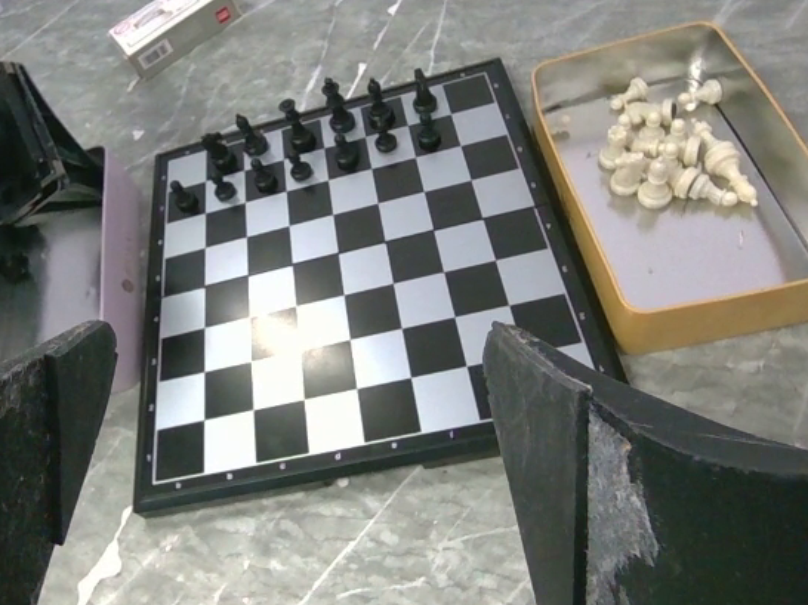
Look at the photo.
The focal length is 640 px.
Prompt: the tan tray how wide
Response: 5.1 inches

Prompt: If you measured straight from the board at <335, 284> to the white box at <191, 12> with a ruler, what would you get?
Response: 13.2 inches

Prompt: Of the two, the white box and the black pawn at <187, 200>, which is closest to the camera?
Response: the black pawn

